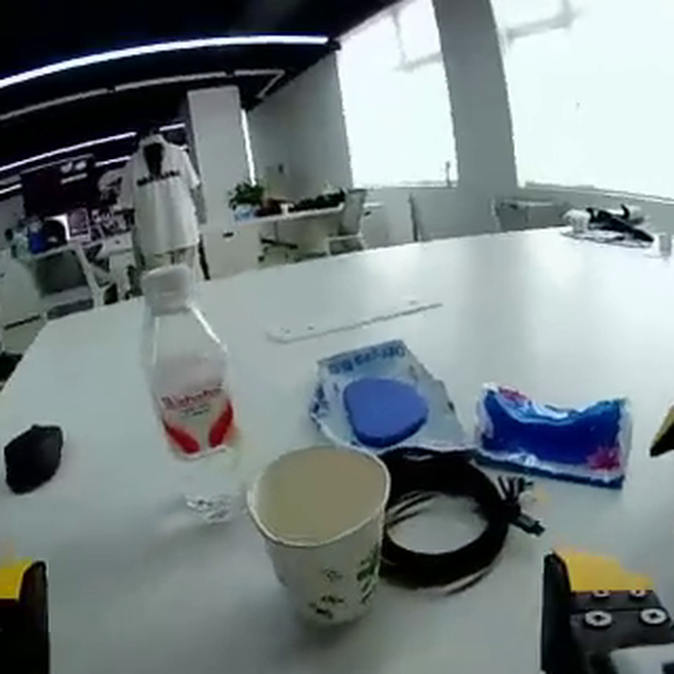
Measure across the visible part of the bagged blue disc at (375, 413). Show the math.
True span: about 7.6 cm
Edge pixels: (345, 413), (427, 413)
Span in pixels = 427 - 345 = 82 px
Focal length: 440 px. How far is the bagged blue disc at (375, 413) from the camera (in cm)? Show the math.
Depth = focal length * true span / span in pixels = 440 * 7.6 / 82 = 40.8 cm
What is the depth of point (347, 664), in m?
0.189
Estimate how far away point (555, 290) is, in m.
0.736
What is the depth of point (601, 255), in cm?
103.7
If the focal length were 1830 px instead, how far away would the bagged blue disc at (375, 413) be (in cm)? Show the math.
Depth = focal length * true span / span in pixels = 1830 * 7.6 / 82 = 169.6 cm
